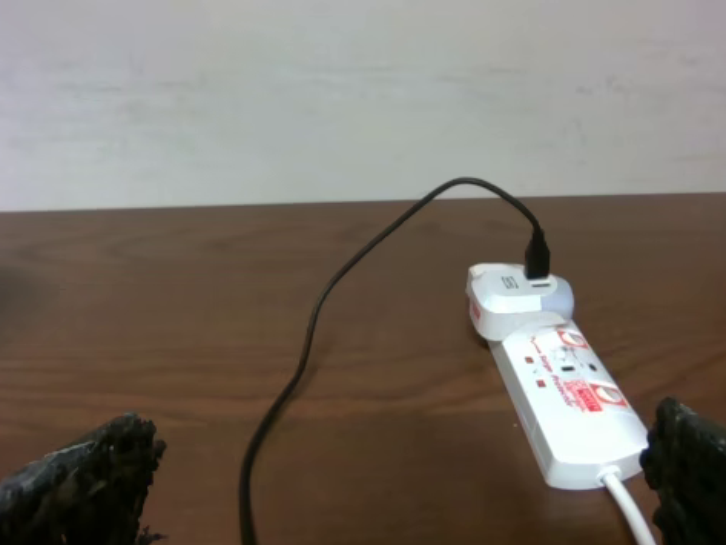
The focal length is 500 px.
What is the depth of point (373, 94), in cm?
56.0
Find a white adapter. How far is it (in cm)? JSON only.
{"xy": [580, 421], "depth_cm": 28.3}
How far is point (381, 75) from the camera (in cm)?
55.0
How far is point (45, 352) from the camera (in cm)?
37.4
